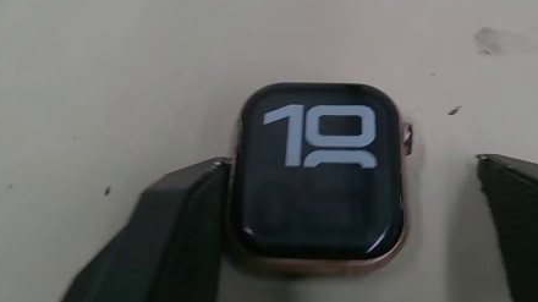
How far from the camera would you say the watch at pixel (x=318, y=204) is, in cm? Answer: 9.1 centimeters
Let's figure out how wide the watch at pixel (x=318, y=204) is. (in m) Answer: 0.033 meters
